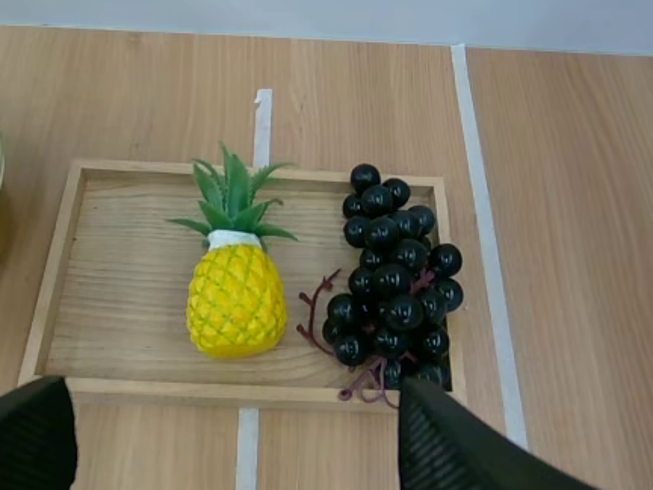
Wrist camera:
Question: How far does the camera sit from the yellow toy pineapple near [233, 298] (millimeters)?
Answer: 318 millimeters from the camera.

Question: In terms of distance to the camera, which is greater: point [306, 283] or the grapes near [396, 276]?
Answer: It's point [306, 283].

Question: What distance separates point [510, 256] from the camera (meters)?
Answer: It's about 0.423 meters away.

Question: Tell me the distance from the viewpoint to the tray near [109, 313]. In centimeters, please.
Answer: I'd estimate 36.7 centimeters.

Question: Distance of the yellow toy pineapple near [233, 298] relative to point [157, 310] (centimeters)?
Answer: ~7.9 centimeters

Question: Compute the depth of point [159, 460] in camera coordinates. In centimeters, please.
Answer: 33.9 centimeters.

